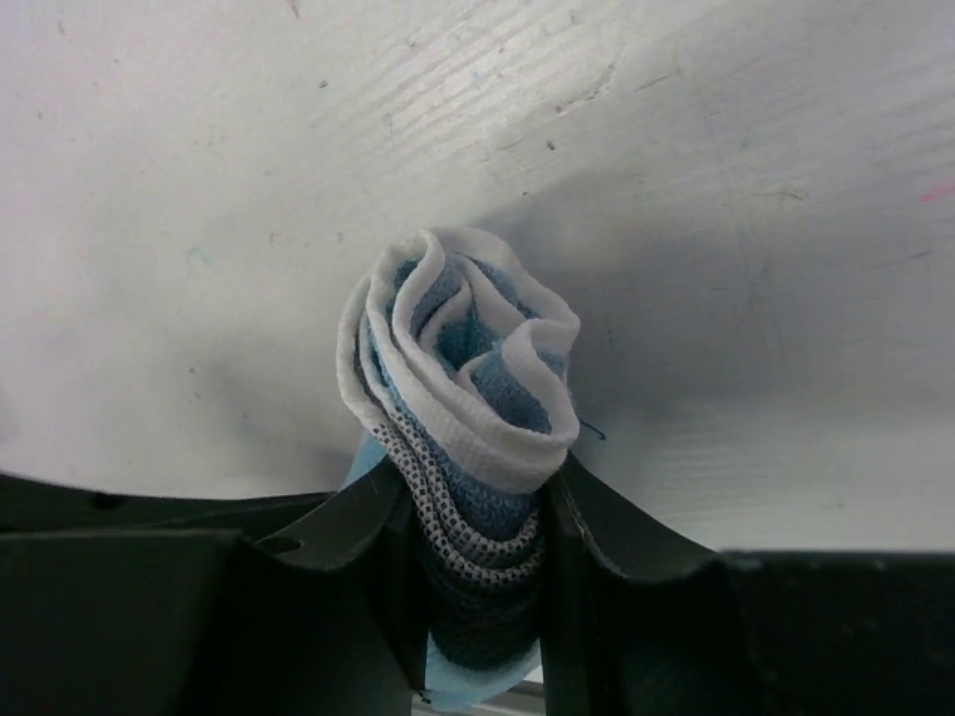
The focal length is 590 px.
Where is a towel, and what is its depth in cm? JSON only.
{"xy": [455, 343], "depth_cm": 12.8}
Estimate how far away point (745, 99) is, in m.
0.113
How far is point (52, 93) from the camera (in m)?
0.208
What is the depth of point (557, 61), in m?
0.126
